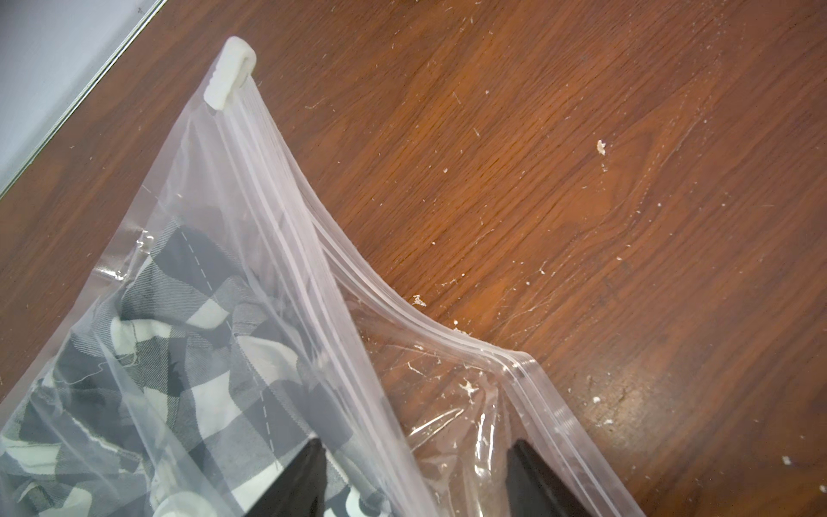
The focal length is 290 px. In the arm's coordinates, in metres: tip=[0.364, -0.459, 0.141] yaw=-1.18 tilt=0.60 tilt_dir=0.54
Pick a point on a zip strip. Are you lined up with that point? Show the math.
Zip strip: at (403, 308)
Where the gripper would land if lowered straight down: (430, 374)
Offset right in the picture ≈ -0.019 m
Offset up in the picture ≈ 0.043 m
Picture right, in the arm's axes = (cos(yaw), sin(yaw)) = (cos(-1.18), sin(-1.18)) = (0.381, -0.925)
Picture up, in the arm's axes = (-sin(yaw), cos(yaw)) = (0.925, 0.381)
Move = offset right × picture right + offset up × picture up = -0.019 × (0.381, -0.925) + 0.043 × (0.925, 0.381) = (0.033, 0.034) m
New position = tip + move = (0.364, -0.459) + (0.033, 0.034) = (0.397, -0.425) m
Distance to move = √(0.033² + 0.034²) = 0.047 m
Lined up (within 0.02 m)? 0.047 ≥ 0.02, so no
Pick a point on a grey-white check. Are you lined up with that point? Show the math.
Grey-white check: at (147, 358)
Where the gripper would land if lowered straight down: (430, 374)
Offset right in the picture ≈ -0.211 m
Offset up in the picture ≈ 0.010 m
Picture right, in the arm's axes = (cos(yaw), sin(yaw)) = (cos(-1.18), sin(-1.18)) = (0.381, -0.925)
Picture up, in the arm's axes = (-sin(yaw), cos(yaw)) = (0.925, 0.381)
Move = offset right × picture right + offset up × picture up = -0.211 × (0.381, -0.925) + 0.010 × (0.925, 0.381) = (-0.071, 0.199) m
New position = tip + move = (0.364, -0.459) + (-0.071, 0.199) = (0.293, -0.260) m
Distance to move = √((-0.071)² + 0.199²) = 0.211 m
Lined up (within 0.02 m)? 0.211 ≥ 0.02, so no
